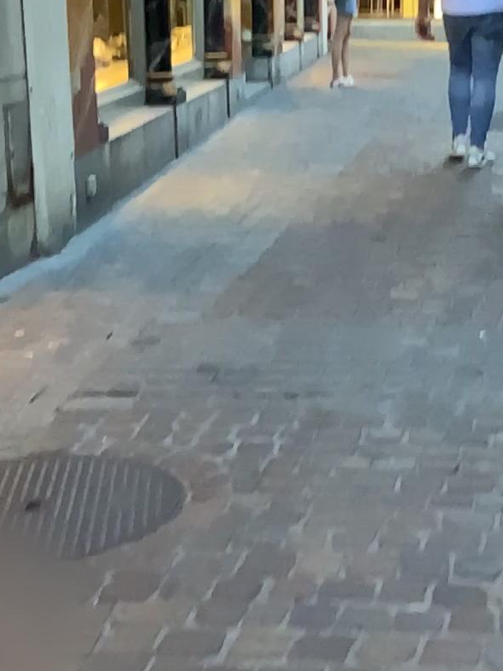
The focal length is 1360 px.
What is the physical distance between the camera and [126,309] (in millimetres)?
4926

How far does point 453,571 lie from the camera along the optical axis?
277 centimetres

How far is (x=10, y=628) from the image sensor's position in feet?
8.80

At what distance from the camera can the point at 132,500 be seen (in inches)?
128

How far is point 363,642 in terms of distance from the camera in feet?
8.26

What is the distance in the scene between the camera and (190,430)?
3.71m

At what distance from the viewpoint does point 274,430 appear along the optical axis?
12.0ft
